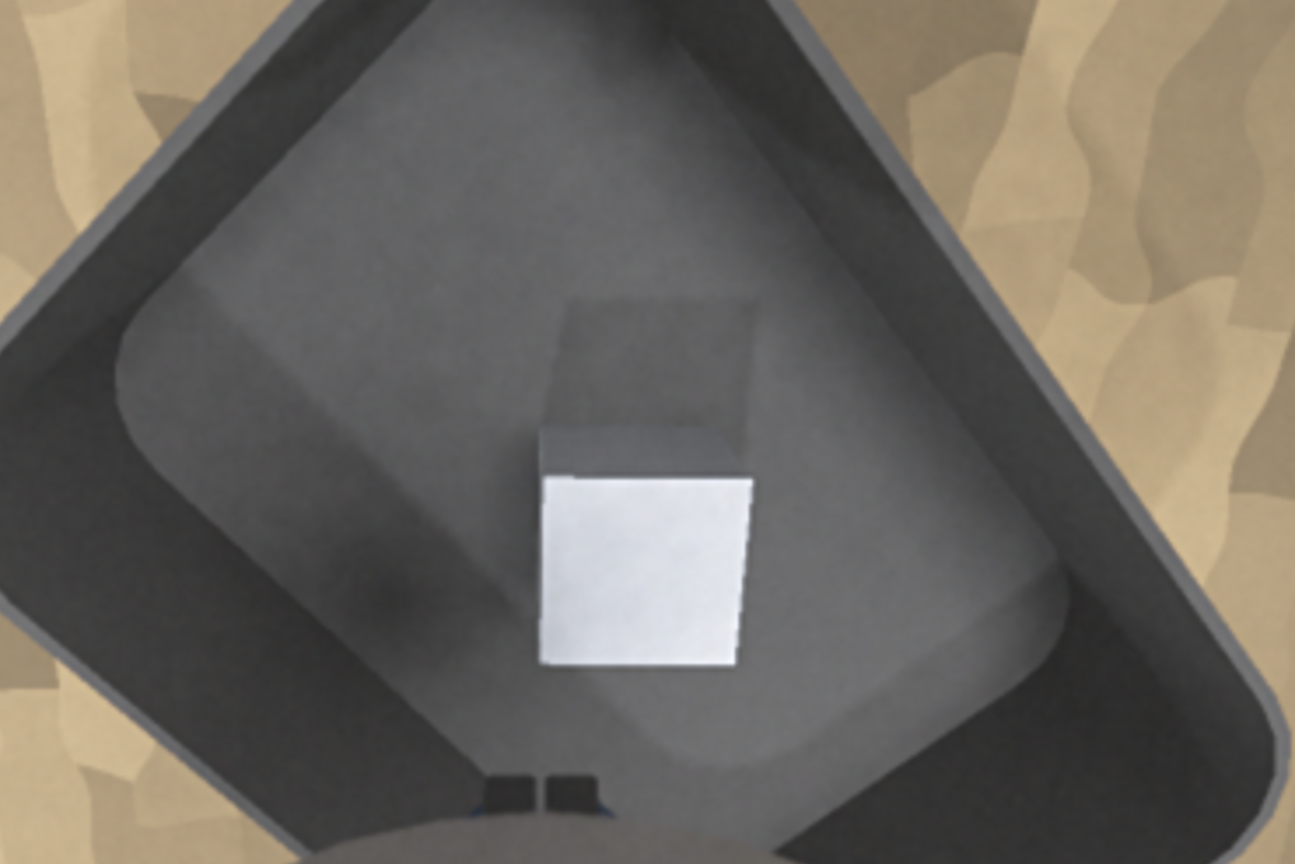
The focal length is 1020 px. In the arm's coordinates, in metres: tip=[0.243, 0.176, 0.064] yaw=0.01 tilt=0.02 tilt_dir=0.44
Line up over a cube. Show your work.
Cube: at (638, 547)
Where the gripper would land: (529, 492)
Offset right in the picture ≈ 0.023 m
Offset up in the picture ≈ 0.002 m
Picture right, in the arm's axes = (cos(yaw), sin(yaw)) = (cos(0.01), sin(0.01)) = (1.000, 0.010)
Picture up, in the arm's axes = (-sin(yaw), cos(yaw)) = (-0.010, 1.000)
Move = offset right * picture right + offset up * picture up = 0.023 * (1.000, 0.010) + 0.002 * (-0.010, 1.000) = (0.023, 0.002) m
Target = tip + move = (0.243, 0.176) + (0.023, 0.002) = (0.266, 0.178) m
Distance to move = sqrt(0.023^2 + 0.002^2) = 0.023 m
Lined up before moving (within 0.02 m)? 0.023 >= 0.02, so no
